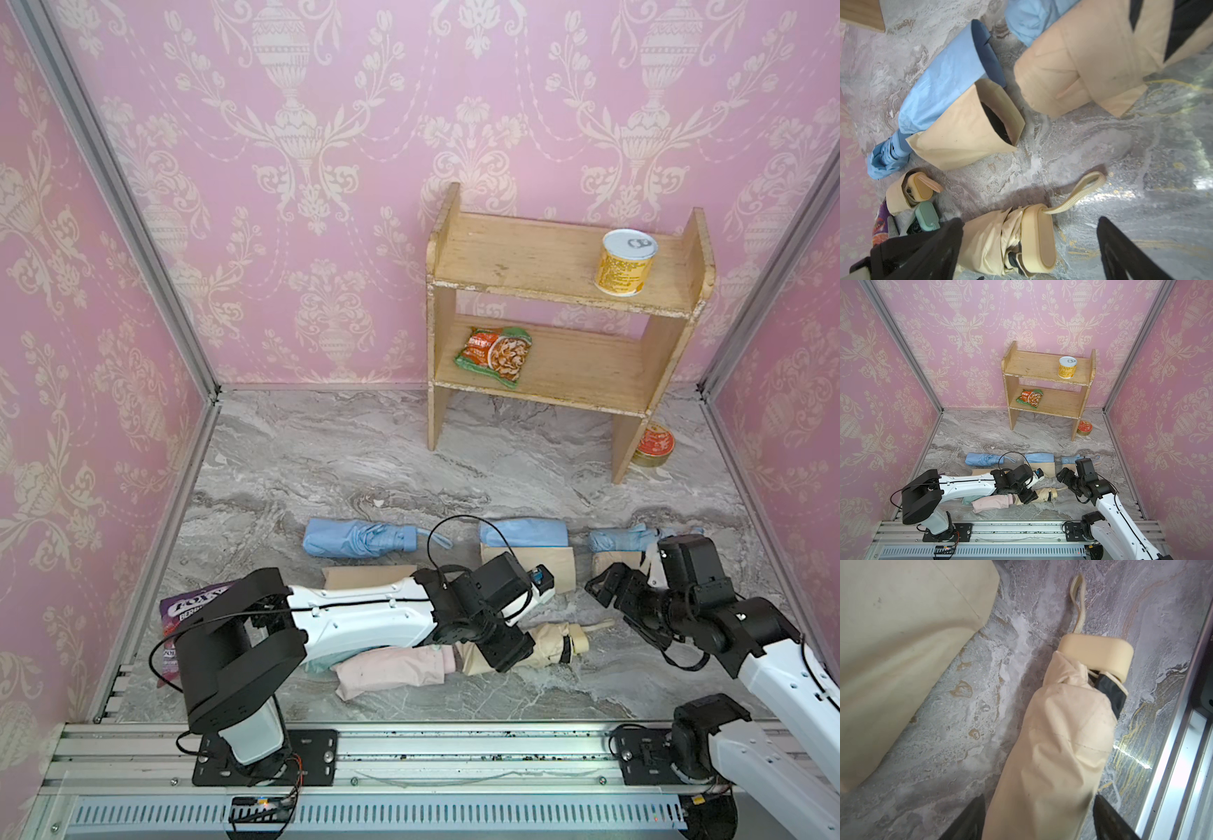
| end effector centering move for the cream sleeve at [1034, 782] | 3 mm to the left, 9 mm up |
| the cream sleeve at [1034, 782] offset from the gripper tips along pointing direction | 6 mm |
